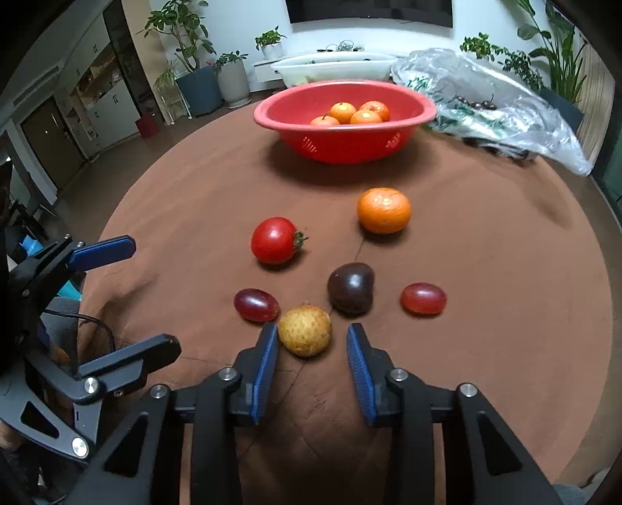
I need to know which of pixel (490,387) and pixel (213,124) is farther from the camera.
pixel (213,124)
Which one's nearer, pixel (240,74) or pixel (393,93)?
pixel (393,93)
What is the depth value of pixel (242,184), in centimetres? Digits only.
22.3
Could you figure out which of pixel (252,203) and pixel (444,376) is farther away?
pixel (252,203)
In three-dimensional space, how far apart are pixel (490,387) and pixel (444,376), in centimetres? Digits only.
3.2
